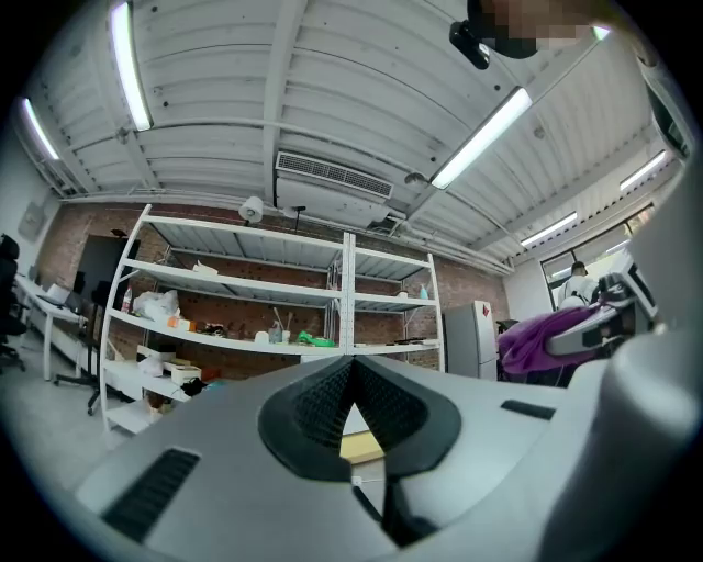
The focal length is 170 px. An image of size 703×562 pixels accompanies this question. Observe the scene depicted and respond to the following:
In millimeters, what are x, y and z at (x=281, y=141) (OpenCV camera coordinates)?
(-740, -1445, 1394)

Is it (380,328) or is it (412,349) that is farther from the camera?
(380,328)

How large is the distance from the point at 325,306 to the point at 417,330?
1.418 meters

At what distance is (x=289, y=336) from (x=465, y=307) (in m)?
2.329

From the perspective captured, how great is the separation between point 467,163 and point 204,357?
319.9cm

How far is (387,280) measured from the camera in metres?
2.274

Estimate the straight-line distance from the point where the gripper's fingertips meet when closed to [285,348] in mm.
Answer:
1087

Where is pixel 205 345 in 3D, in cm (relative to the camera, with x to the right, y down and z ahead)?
(-148.1, 69.8, 129.9)

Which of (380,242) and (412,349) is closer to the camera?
(412,349)

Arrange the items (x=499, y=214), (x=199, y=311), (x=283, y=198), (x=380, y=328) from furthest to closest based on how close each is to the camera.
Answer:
(x=499, y=214) → (x=380, y=328) → (x=283, y=198) → (x=199, y=311)

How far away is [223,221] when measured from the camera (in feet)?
5.724

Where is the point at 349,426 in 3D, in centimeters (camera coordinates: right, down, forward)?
(-0.6, 55.6, 49.2)

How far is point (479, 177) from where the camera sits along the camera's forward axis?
170.6 cm

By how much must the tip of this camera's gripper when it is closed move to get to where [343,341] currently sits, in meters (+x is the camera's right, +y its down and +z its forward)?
(-0.069, 0.423, 1.053)

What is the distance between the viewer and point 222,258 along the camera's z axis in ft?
5.284

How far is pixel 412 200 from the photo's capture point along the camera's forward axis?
7.348 ft

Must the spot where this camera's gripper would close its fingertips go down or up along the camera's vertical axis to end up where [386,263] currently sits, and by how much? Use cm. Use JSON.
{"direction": "up", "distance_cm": 19.4}

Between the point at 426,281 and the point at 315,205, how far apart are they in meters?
2.092

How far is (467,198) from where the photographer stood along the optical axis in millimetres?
2075

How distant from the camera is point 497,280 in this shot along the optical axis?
387.2 cm

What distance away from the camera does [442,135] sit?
50.81 inches

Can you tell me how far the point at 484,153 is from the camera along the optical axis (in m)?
1.367

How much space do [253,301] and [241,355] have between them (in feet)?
1.882

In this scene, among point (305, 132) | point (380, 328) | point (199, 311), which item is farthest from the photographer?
point (380, 328)

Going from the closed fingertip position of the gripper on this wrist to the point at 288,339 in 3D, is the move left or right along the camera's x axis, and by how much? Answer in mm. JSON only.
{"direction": "left", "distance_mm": 542}

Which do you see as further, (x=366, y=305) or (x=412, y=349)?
(x=366, y=305)

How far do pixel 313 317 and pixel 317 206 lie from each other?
1337 millimetres
